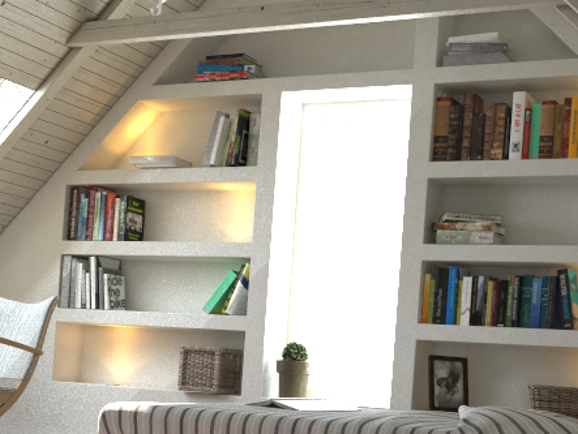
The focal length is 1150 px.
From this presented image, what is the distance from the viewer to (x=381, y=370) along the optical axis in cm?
504

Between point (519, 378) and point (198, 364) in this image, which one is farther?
point (198, 364)

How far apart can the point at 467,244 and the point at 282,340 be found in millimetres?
979

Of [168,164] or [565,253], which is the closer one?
[565,253]

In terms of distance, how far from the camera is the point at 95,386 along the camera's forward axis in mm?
5289

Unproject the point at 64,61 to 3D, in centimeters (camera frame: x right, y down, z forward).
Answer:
(-95, -65, 502)

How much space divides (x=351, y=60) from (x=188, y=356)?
4.86ft

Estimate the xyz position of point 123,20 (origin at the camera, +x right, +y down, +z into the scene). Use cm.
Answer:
(-68, -79, 484)

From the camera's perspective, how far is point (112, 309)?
5.38m

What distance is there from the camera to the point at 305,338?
514cm

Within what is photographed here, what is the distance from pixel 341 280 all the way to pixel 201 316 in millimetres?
652

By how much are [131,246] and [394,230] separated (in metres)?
1.21

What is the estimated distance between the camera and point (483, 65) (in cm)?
466

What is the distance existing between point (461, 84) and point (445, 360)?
3.66 feet

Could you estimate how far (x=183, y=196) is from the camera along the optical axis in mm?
5465

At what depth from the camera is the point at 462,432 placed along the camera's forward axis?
253 centimetres

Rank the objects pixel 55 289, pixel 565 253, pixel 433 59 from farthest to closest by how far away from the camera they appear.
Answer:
1. pixel 55 289
2. pixel 433 59
3. pixel 565 253

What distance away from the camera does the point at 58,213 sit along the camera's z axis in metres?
5.54

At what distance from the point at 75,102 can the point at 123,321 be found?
39.6 inches

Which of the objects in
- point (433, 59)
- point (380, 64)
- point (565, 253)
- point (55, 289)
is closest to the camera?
point (565, 253)

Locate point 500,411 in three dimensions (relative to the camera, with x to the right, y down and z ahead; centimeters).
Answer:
(50, 46, 270)

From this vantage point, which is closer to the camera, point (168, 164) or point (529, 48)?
point (529, 48)

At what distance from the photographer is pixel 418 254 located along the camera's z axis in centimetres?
466
